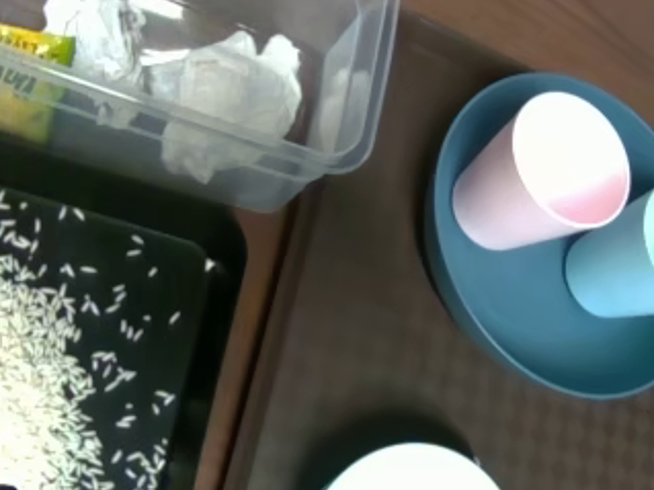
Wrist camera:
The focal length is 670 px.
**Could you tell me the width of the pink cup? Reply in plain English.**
A grasp on the pink cup requires a jaw opening of about 3.7 in.

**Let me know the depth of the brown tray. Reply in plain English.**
The depth at the brown tray is 14.8 in.

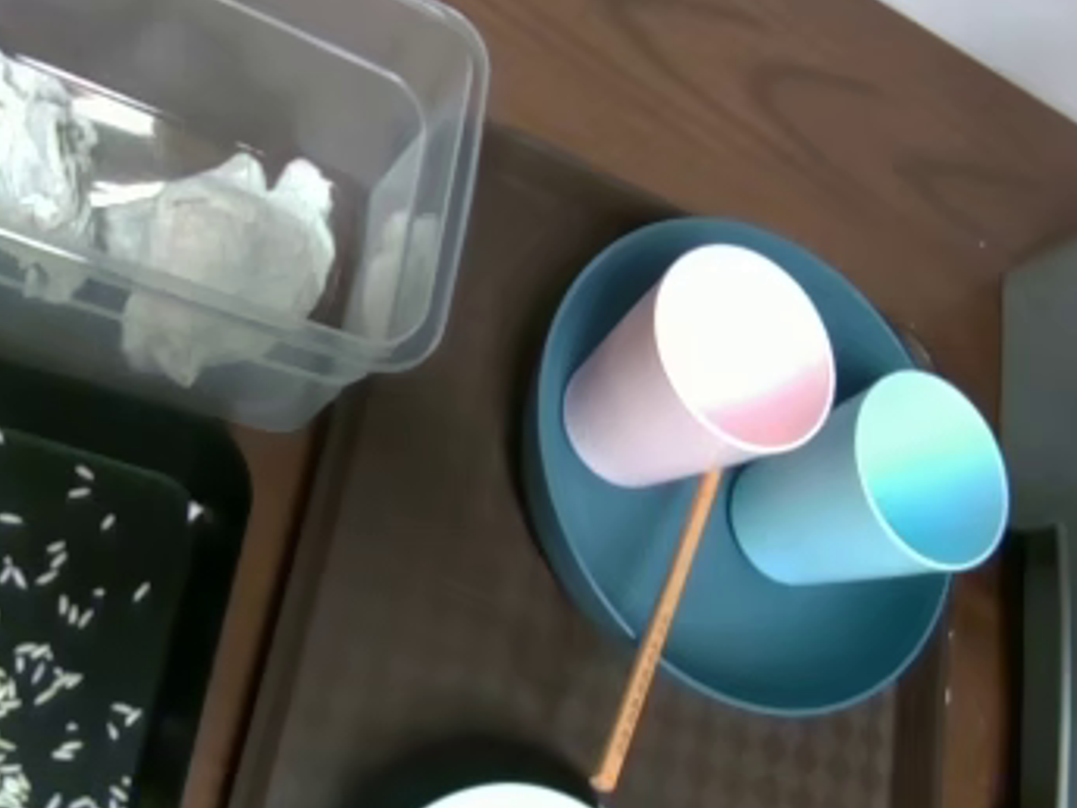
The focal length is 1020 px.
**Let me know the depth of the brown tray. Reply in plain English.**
The depth at the brown tray is 14.9 in.

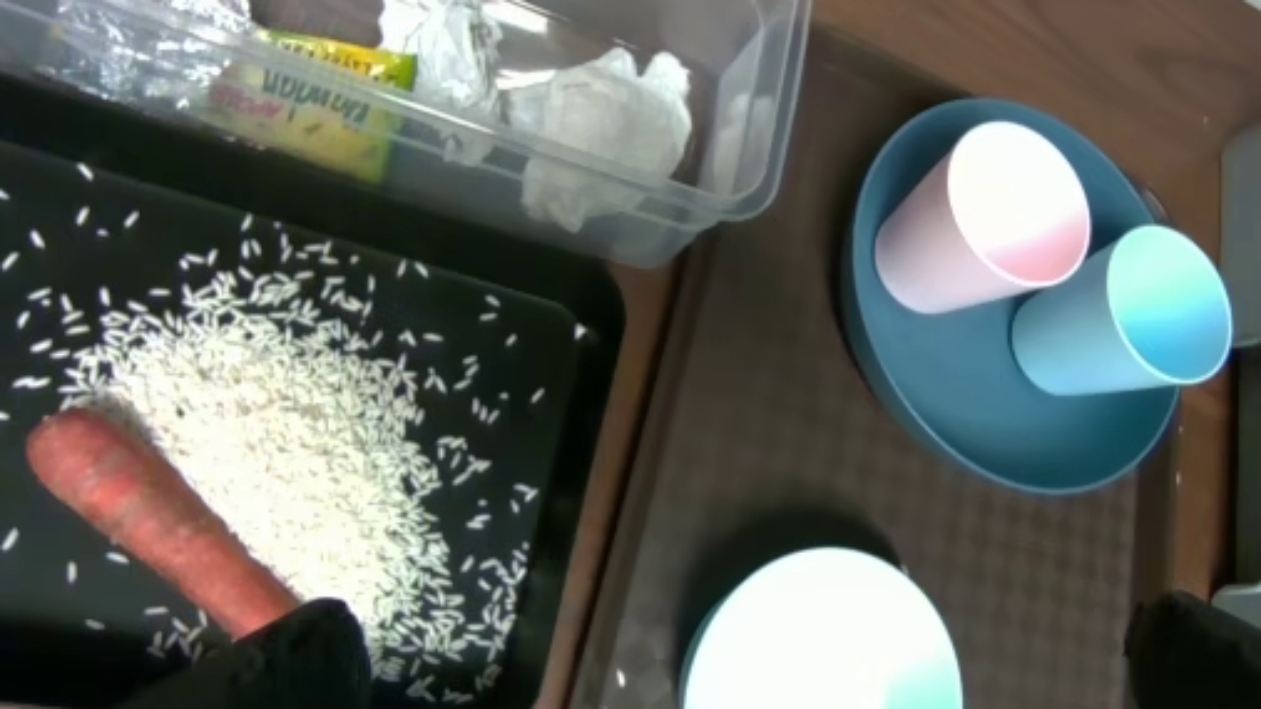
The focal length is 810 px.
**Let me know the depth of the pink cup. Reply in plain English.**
The depth at the pink cup is 14.1 in.

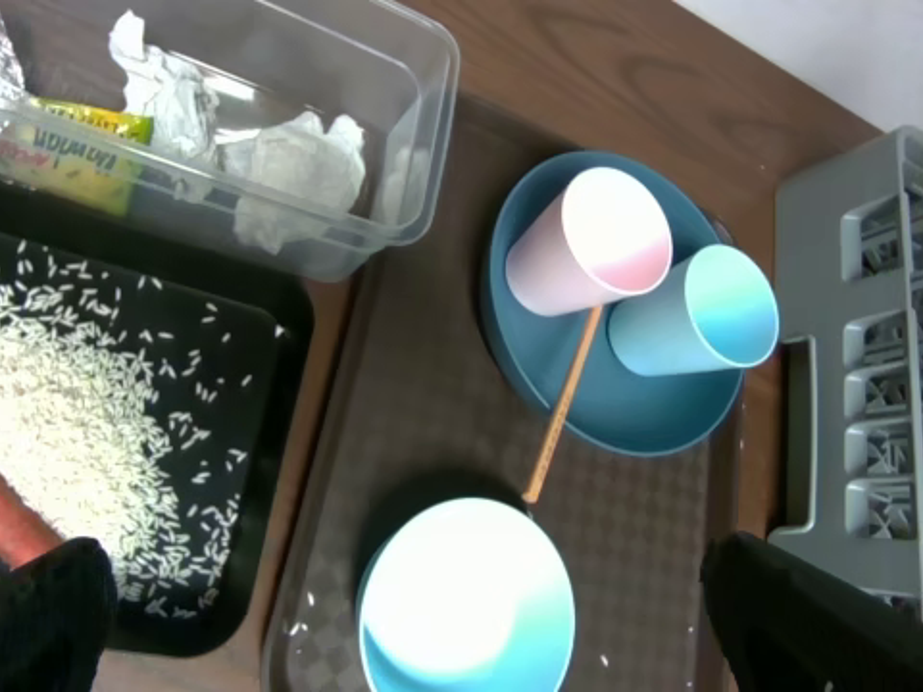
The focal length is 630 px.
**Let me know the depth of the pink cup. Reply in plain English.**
The depth at the pink cup is 14.0 in.

